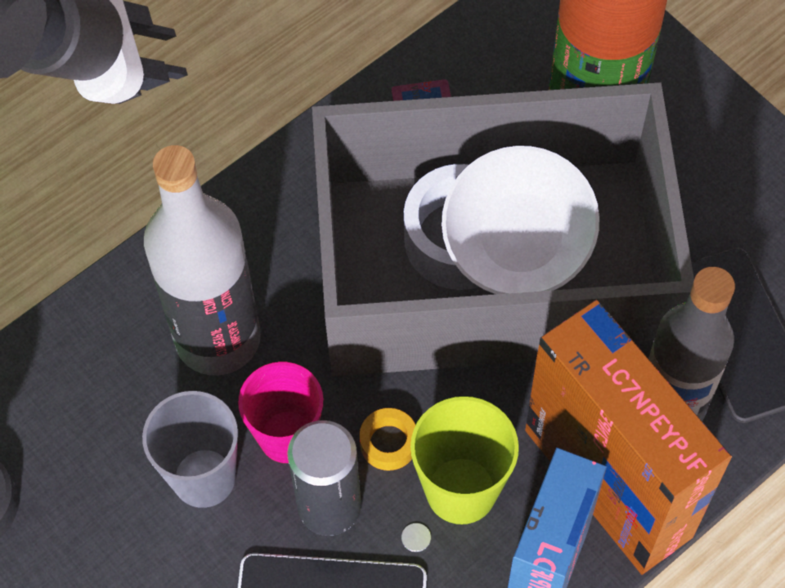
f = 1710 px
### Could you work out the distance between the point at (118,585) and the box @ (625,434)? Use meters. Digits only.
0.45

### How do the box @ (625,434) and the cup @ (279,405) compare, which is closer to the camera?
box

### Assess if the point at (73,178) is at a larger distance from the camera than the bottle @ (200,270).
Yes

